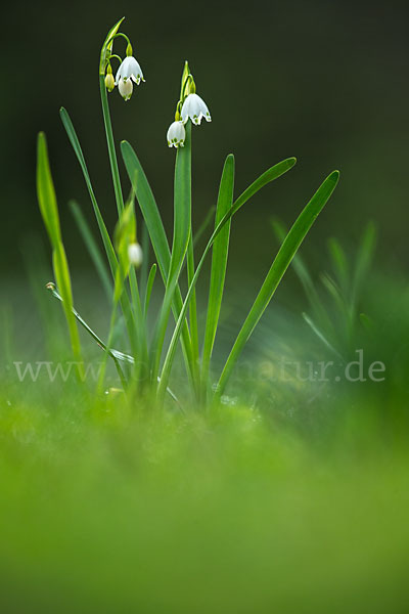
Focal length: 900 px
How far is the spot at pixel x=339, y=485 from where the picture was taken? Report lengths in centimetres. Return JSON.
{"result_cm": 54.2}
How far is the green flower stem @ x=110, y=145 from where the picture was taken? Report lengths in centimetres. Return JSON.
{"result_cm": 85.1}
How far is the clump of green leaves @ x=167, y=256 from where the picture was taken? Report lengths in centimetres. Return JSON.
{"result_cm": 89.0}
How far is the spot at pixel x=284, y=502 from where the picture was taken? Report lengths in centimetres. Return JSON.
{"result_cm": 53.2}
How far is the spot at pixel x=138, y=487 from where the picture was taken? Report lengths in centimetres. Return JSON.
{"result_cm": 54.2}
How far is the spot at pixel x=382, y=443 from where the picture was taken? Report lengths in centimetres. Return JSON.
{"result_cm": 58.4}
